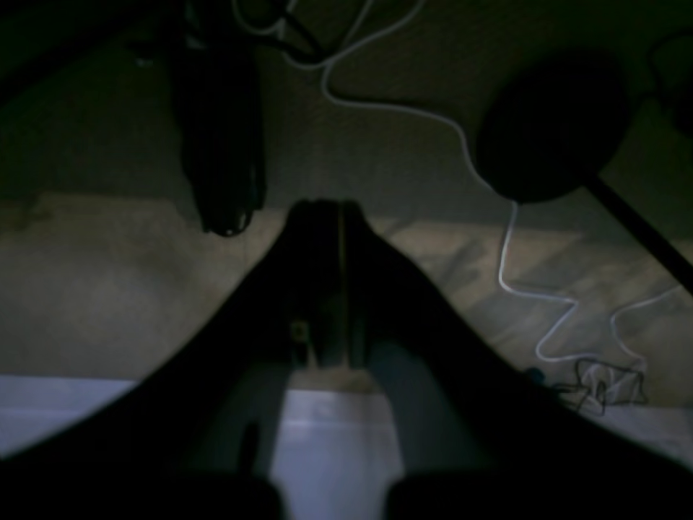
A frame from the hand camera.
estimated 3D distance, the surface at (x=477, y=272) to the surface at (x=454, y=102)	364 mm
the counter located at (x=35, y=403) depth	948 mm
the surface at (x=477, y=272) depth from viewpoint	816 mm
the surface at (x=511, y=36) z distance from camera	528 mm
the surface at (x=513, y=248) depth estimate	779 mm
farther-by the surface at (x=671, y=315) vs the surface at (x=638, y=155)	286 mm
